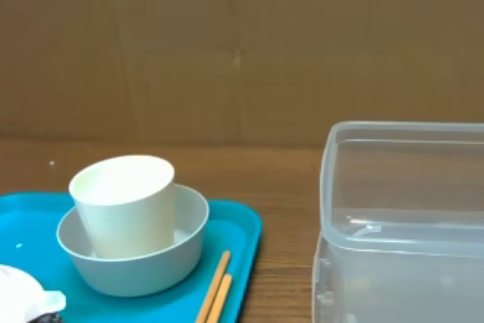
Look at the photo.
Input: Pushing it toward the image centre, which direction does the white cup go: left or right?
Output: right
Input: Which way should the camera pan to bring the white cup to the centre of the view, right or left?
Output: left
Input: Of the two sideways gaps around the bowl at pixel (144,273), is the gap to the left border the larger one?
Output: no
